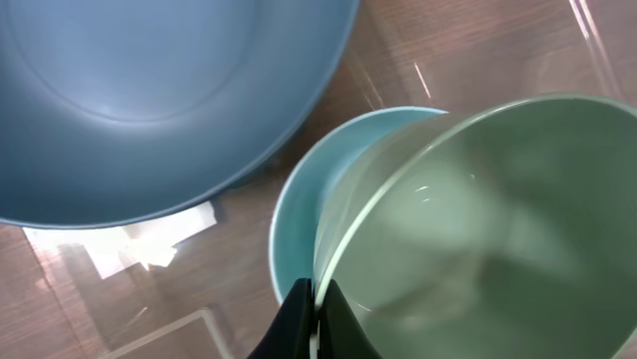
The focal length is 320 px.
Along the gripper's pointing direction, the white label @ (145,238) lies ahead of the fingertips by 8 cm.
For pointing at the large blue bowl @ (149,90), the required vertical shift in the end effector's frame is up.
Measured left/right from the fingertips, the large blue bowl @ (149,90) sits 8 cm to the left.
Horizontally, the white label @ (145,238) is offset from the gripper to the left.
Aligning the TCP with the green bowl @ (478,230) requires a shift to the right.
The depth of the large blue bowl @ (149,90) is 16 cm.
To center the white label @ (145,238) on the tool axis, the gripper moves 10 cm to the left and 4 cm down.
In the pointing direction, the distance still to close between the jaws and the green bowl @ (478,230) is 5 cm.
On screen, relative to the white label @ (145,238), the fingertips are lower.
